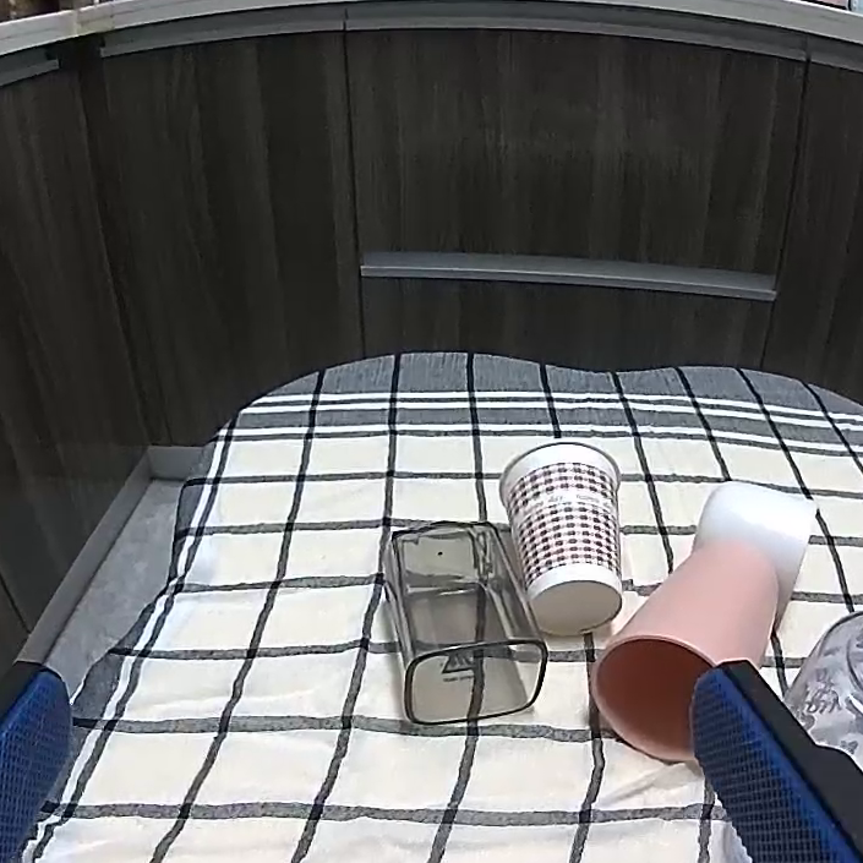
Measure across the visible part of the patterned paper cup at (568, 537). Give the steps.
Actual size ≈ 5.8 cm
Endpoints: (516, 551), (619, 525)
Apparent size = √((619 − 516)² + (551 − 525)²) = 106 px
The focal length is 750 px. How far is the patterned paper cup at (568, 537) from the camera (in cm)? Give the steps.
Distance from the camera = focal length × actual size / apparent size = 750 × 5.8 / 106 = 41.0 cm
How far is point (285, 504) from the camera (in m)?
0.501
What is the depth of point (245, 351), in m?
1.141
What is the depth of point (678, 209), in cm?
91.0
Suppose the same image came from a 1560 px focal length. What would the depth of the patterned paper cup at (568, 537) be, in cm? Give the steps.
Distance from the camera = focal length × actual size / apparent size = 1560 × 5.8 / 106 = 85.4 cm
